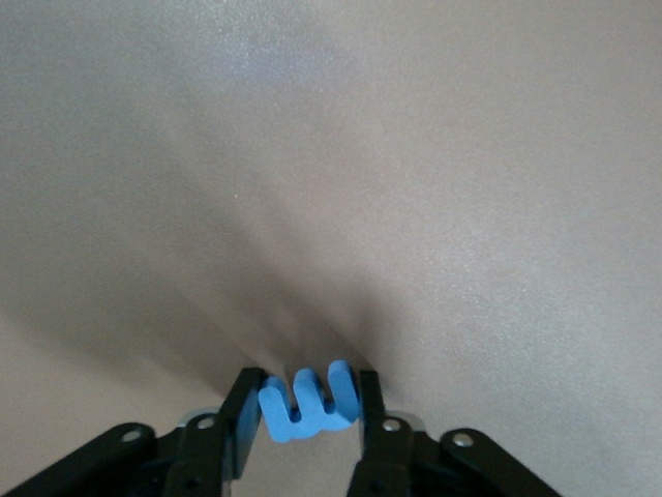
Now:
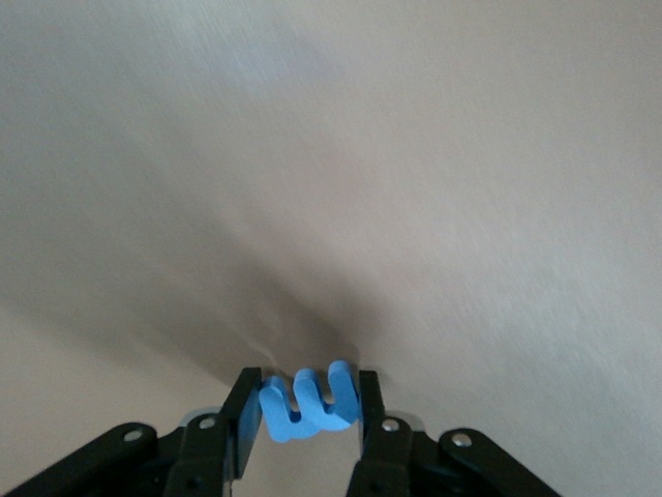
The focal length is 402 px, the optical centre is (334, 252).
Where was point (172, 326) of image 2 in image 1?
[109, 187]
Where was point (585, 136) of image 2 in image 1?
[603, 17]
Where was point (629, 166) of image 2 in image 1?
[646, 59]
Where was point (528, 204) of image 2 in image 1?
[529, 90]
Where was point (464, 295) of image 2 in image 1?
[447, 189]
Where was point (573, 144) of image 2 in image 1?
[588, 25]
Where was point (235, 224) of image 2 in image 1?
[196, 71]
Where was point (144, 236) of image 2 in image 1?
[88, 73]
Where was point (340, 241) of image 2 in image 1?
[314, 107]
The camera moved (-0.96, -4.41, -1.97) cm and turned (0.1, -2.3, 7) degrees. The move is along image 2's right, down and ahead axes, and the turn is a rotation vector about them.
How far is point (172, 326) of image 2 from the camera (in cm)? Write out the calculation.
Match in image 1: (109, 187)
Lens distortion: small
With the camera's turn undone = (109, 187) rotated by (-0.1, 2.3, -7) degrees = (124, 215)
Shift in y = 215 - 326 = -111 px
Pixels from centre = 215 - 252 = -37 px
Depth = (focal length * move down - pixels from centre * move ahead) / shift = (402 * (-4.41) - (-37) * (-1.97)) / (-111) = (-1772.82 - 72.89) / (-111) = -1845.71 / (-111) = 16.6 cm
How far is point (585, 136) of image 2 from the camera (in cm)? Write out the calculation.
Match in image 1: (603, 17)
Lens distortion: small
With the camera's turn undone = (603, 17) rotated by (-0.1, 2.3, -7) degrees = (595, -21)
Shift in y = -21 - 136 = -157 px
Pixels from centre = -21 - 252 = -273 px
Depth = (focal length * move down - pixels from centre * move ahead) / shift = (402 * (-4.41) - (-273) * (-1.97)) / (-157) = (-1772.82 - 537.81) / (-157) = -2310.63 / (-157) = 14.7 cm
